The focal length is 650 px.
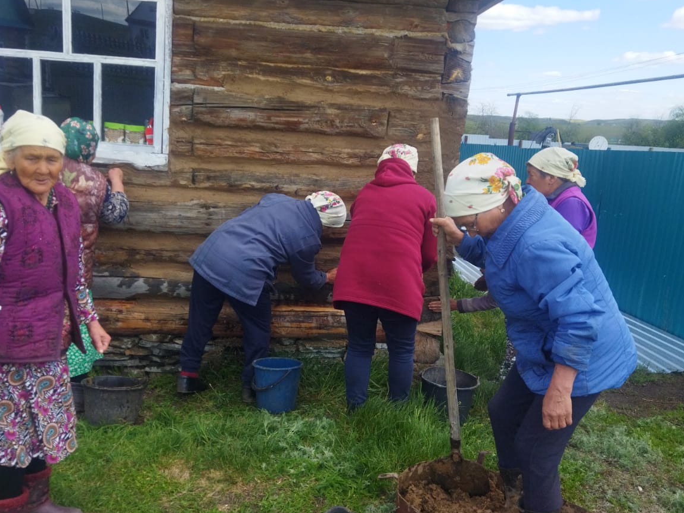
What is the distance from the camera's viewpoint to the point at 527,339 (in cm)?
273

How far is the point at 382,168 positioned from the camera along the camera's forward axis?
4254 mm

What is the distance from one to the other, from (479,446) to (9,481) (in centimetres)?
263

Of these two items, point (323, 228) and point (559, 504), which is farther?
point (323, 228)

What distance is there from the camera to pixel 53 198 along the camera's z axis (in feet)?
8.99

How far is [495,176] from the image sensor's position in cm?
274

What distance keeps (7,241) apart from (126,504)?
5.09 feet

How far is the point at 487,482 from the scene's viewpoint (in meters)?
3.40

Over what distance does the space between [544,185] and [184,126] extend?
2545mm

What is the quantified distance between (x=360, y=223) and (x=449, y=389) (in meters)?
1.24

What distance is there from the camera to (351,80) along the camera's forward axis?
15.7ft

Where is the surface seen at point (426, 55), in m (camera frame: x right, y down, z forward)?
(0.63, -1.49, 4.81)

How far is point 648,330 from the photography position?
7.10 m

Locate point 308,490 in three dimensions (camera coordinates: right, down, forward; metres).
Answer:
(-0.18, 1.26, 3.51)

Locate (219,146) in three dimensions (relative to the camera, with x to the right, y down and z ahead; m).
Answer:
(-0.89, -0.80, 4.73)

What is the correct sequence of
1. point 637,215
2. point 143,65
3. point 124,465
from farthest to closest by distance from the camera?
1. point 637,215
2. point 143,65
3. point 124,465

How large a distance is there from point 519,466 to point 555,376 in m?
0.85

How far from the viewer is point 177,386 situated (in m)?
4.73

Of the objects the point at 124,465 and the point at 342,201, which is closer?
the point at 124,465

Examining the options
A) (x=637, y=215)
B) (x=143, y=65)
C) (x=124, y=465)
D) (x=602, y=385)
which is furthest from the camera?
(x=637, y=215)

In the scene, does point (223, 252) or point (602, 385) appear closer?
point (602, 385)

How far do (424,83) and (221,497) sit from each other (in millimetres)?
3191

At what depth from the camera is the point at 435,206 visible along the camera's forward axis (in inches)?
167
